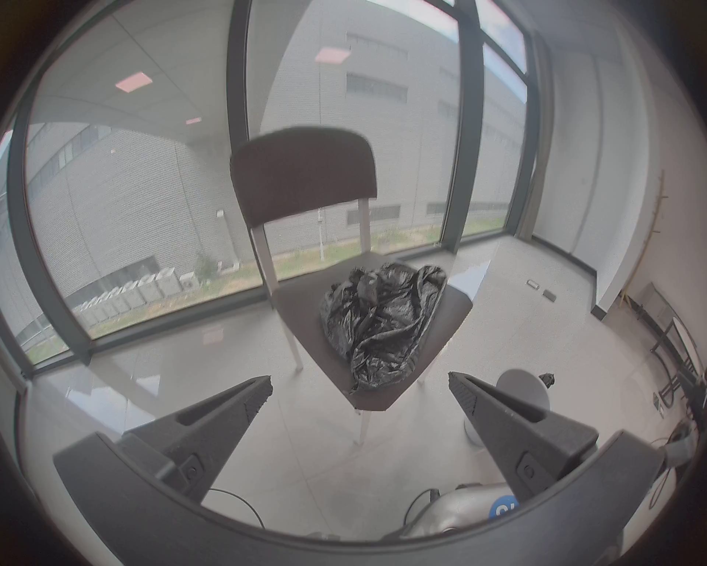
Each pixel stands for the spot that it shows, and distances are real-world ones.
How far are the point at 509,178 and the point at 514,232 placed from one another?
0.742 m

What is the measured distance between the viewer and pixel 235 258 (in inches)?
35.28

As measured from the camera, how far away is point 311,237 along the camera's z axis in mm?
1095

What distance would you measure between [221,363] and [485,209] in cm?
258.1

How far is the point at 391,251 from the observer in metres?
1.451

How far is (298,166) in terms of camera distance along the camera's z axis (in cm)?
37.0

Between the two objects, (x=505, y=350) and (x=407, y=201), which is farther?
(x=407, y=201)

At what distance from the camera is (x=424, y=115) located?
3.100 ft

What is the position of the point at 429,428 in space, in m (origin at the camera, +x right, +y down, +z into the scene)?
(0.259, 0.504, 0.536)

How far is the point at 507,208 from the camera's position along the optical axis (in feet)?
6.677

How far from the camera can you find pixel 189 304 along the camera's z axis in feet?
2.844

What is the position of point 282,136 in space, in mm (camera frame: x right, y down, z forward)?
(-150, -304, 321)

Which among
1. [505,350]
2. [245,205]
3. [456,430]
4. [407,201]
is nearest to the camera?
[245,205]

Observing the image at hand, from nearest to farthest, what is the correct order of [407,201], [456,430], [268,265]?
1. [268,265]
2. [456,430]
3. [407,201]

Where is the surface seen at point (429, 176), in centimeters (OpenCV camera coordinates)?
(55.3, -78.5, 123.8)

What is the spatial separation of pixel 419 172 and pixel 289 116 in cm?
90.3

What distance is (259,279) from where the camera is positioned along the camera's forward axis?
1025 mm

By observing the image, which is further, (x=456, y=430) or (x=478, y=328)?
(x=478, y=328)

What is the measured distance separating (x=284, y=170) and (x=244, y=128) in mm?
568

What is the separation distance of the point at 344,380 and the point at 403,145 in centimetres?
129.6

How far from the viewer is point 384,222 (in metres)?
1.280

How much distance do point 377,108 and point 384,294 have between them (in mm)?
1094
